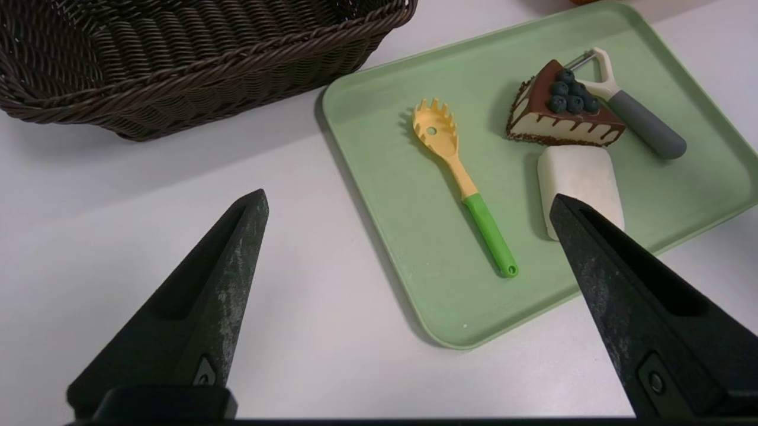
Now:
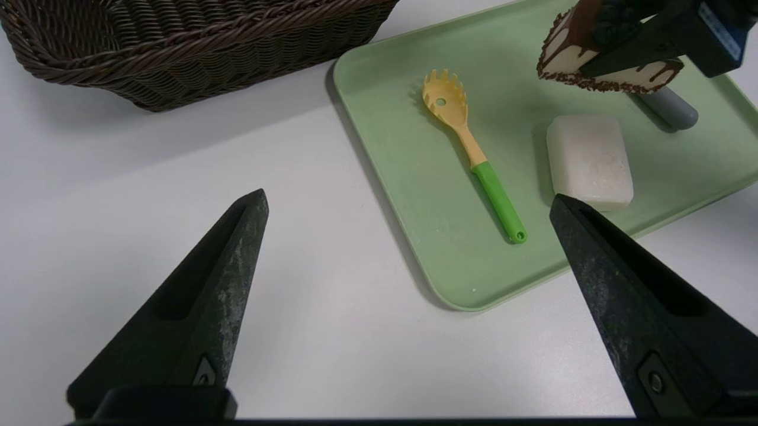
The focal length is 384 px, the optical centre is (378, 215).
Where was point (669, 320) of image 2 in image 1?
on the gripper
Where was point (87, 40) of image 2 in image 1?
[69, 71]
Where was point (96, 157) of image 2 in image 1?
[78, 189]
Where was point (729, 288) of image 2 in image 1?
hidden
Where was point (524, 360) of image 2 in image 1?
[516, 398]
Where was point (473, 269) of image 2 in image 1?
[464, 304]
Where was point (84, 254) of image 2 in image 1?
[63, 291]
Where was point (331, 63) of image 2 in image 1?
[321, 90]
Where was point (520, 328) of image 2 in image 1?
[511, 364]
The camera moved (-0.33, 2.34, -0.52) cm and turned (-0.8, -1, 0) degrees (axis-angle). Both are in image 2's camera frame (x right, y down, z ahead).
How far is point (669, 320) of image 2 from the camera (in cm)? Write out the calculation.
In image 1: it moves with the camera, so can't triangulate
Depth ≈ 7.4 cm
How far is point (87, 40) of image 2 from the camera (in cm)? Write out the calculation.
In image 1: (69, 71)
Lens distortion: small
Corrected for the turn = (69, 71) rotated by (0.8, 1, 0) degrees = (78, 67)
Disparity in y = 67 - 40 = 27 px
Pixels from centre = 67 - 215 = -148 px
Depth = (focal length × move down - pixels from centre × move ahead) / disparity = (384 × 2.34 - (-148) × (-0.52)) / 27 = (898.56 - 76.96) / 27 = 821.6 / 27 = 30.4 cm
